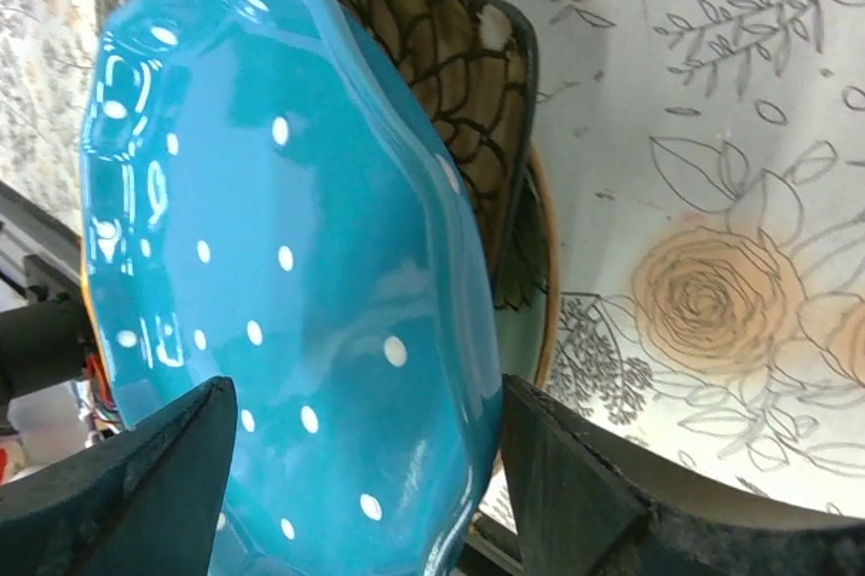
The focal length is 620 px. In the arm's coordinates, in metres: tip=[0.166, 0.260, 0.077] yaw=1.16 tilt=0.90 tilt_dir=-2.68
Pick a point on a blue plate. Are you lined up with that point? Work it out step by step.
Blue plate: pixel (288, 277)
Where the gripper would land if it went straight down: (383, 380)
Gap right in the image: about -0.038 m
Gap up in the image: about 0.018 m
Image right, in the arm's axes = (cos(yaw), sin(yaw)) = (cos(1.16), sin(1.16)) = (0.399, 0.917)
Image up, in the arm's axes = (-sin(yaw), cos(yaw)) = (-0.917, 0.399)
Move = gap right * image right + gap up * image up = -0.038 * (0.399, 0.917) + 0.018 * (-0.917, 0.399) = (-0.032, -0.028) m
Target = tip + move = (0.166, 0.260) + (-0.032, -0.028) = (0.134, 0.232) m
Distance to move = sqrt((-0.032)^2 + (-0.028)^2) = 0.043 m
Lined up (within 0.02 m)? 0.043 >= 0.02, so no
